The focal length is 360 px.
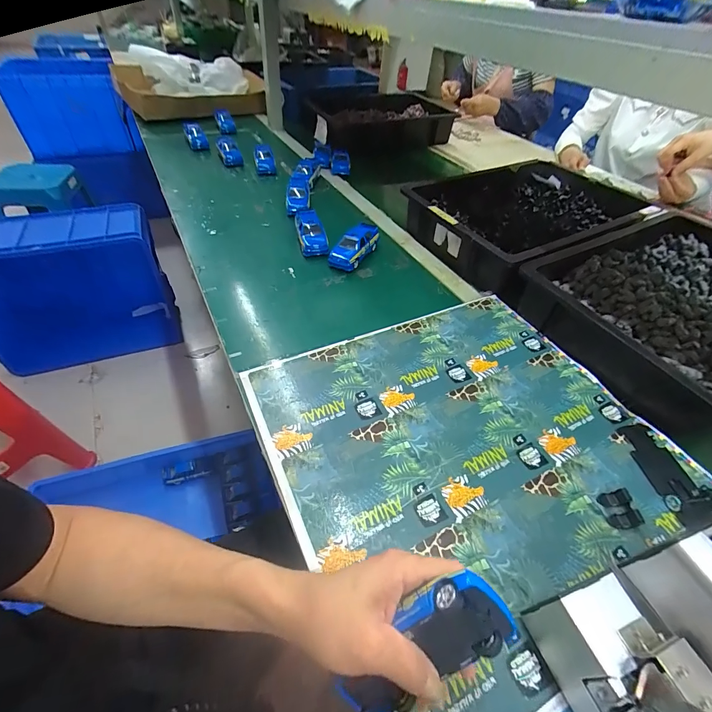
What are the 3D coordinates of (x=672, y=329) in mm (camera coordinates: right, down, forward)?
(453, -38, 518)

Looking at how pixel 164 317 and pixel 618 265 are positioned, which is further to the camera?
pixel 164 317

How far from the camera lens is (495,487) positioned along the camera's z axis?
15.83 inches

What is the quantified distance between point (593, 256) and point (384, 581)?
2.038 feet

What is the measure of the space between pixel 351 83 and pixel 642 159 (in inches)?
44.70

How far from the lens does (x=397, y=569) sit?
265mm

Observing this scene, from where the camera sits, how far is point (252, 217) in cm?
85.8

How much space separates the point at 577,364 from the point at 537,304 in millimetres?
108

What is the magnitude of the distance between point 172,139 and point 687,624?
1.66 m

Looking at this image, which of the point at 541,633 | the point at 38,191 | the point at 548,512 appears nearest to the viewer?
the point at 541,633

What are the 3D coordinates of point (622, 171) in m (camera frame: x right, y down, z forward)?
(0.884, -0.611, 1.199)

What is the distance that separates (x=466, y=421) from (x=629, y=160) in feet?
4.04

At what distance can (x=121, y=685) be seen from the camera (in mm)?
349

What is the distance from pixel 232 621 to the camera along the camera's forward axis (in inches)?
11.01

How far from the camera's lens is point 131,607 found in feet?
0.99

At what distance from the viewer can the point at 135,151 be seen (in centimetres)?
202.6

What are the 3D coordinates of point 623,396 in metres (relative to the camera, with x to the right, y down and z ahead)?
(0.365, 0.055, 0.493)

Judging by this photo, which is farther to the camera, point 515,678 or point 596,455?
point 596,455

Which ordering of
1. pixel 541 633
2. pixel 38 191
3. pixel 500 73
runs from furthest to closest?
pixel 38 191
pixel 500 73
pixel 541 633

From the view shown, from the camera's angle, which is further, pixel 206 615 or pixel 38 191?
pixel 38 191

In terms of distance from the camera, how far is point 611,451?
1.444 ft

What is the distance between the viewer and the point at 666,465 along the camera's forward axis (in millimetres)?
432

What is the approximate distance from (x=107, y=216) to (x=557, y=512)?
1.68 m
